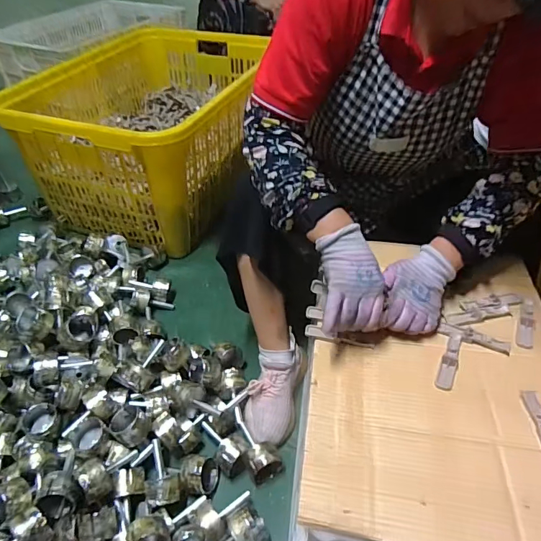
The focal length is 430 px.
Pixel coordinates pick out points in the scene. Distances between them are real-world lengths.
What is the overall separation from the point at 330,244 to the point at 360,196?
32.6cm

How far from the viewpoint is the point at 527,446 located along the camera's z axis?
20.69 inches

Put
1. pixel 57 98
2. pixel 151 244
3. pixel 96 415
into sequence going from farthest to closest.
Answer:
pixel 57 98, pixel 151 244, pixel 96 415

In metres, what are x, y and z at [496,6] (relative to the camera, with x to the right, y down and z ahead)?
(0.260, -0.304, 0.518)

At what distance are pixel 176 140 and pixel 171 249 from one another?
0.328 metres

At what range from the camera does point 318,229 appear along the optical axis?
24.01 inches

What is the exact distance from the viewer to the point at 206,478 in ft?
2.453

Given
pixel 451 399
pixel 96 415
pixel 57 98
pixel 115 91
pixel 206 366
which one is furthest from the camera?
pixel 115 91

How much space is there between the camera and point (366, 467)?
503 mm

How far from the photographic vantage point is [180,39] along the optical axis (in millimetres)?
1590

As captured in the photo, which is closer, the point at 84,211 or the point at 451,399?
the point at 451,399

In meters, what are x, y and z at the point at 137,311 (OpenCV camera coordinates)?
(-0.324, 0.101, 1.017)

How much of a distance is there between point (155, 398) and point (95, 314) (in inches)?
10.34

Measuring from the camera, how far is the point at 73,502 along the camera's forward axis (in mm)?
656

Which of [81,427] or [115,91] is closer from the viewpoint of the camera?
[81,427]

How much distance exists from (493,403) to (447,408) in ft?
0.193

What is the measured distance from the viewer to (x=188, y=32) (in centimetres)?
158.3

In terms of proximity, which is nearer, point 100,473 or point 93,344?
point 100,473

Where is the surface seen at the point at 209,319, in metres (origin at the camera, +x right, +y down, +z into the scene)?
(-0.152, 0.123, 1.051)

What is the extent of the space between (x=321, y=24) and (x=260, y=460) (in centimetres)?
68.8

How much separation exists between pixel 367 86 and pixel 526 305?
418 millimetres

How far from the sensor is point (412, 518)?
0.464 metres

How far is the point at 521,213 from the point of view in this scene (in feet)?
2.155
